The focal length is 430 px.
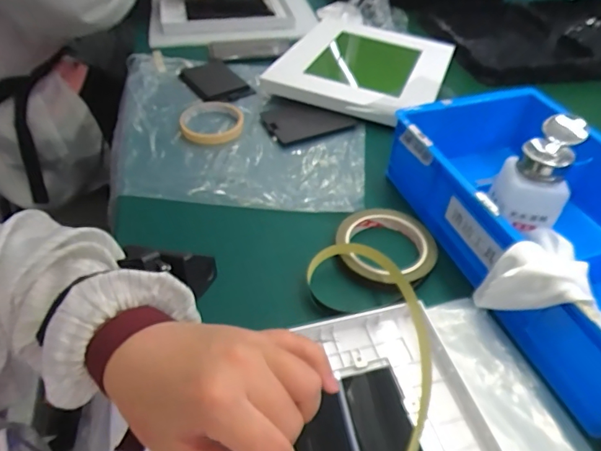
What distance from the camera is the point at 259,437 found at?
189mm

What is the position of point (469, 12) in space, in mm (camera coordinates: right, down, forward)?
(373, -469, 957)

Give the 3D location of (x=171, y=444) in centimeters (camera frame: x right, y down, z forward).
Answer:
(-6.0, 10.2, 20.2)

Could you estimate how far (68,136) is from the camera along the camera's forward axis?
97.8cm

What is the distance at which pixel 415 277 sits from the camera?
1.365ft

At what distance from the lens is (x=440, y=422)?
318 mm

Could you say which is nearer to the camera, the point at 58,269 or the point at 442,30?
the point at 58,269

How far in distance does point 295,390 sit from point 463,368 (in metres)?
0.200

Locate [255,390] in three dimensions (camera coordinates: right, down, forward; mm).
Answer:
(-20, 75, 197)

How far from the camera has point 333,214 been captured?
483mm

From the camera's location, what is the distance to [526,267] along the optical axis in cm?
32.3

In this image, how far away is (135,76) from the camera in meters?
0.722

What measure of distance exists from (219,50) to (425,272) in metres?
0.704

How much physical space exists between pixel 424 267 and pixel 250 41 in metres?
0.662

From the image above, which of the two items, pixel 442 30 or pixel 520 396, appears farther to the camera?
pixel 442 30

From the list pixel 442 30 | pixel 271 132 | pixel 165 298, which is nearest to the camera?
pixel 165 298

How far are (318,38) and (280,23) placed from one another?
11.7 cm

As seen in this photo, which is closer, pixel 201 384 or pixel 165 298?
pixel 201 384

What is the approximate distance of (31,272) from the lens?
0.281 metres

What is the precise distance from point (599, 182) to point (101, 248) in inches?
19.94

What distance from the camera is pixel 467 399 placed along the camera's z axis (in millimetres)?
320

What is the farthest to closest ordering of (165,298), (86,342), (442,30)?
1. (442,30)
2. (165,298)
3. (86,342)

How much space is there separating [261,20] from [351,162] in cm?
46.6
